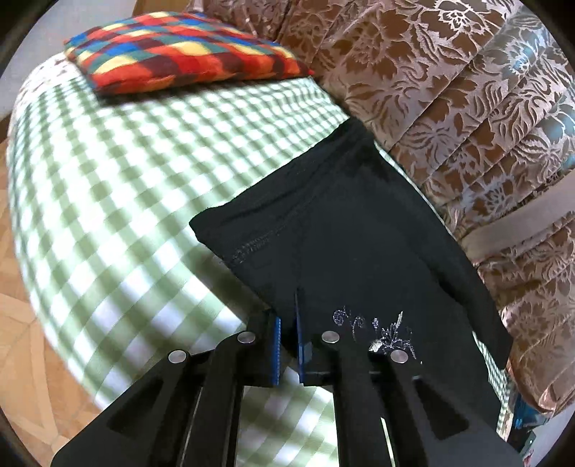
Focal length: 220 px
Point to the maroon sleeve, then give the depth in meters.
no maroon sleeve in this image
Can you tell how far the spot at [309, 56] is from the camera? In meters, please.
0.390
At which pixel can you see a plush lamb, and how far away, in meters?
not in view
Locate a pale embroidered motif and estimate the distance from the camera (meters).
[386, 332], 0.150 meters
